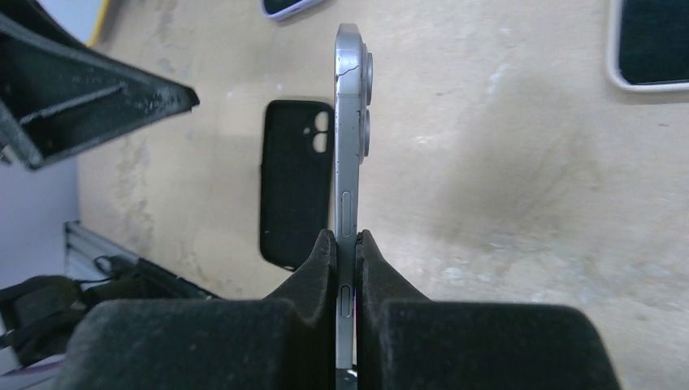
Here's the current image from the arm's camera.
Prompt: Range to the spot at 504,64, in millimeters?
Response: Its depth is about 215 millimeters.

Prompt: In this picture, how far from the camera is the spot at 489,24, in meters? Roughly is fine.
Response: Looks like 0.22 meters.

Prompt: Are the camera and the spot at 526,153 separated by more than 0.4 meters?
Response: Nope.

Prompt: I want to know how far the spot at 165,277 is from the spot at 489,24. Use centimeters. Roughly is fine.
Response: Estimated: 46 centimeters.

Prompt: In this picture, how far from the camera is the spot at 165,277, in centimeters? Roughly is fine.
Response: Its depth is about 46 centimeters.

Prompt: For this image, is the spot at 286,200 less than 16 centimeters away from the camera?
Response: Nope.

